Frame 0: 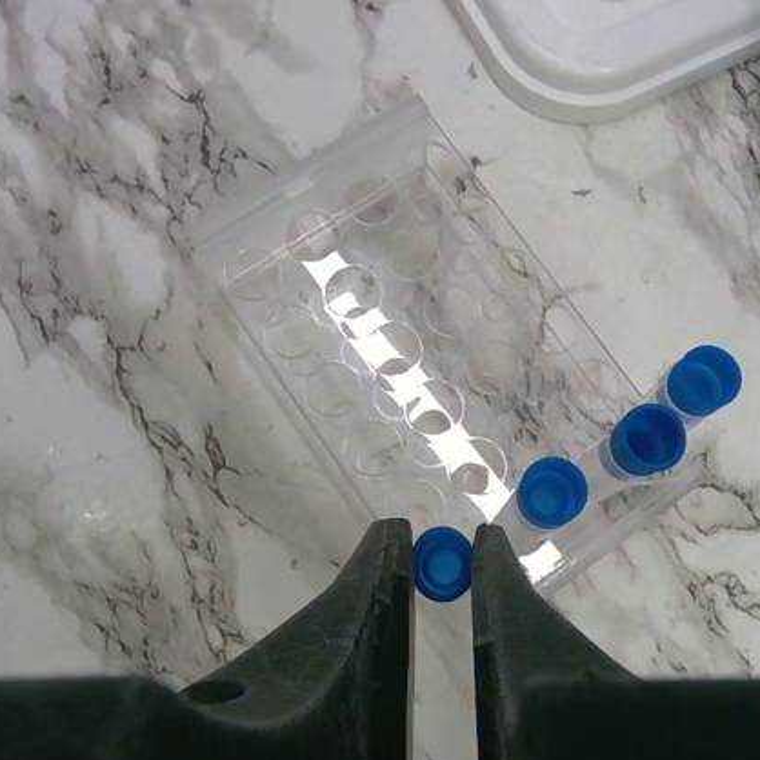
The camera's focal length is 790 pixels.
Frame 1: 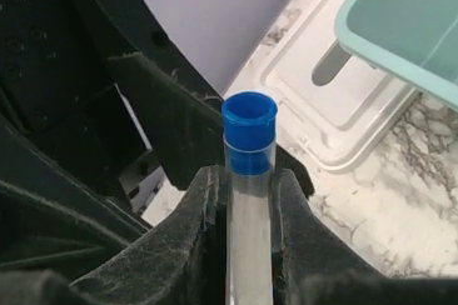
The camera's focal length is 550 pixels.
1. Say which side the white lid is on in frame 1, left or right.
right
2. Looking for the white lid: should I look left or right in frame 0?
right
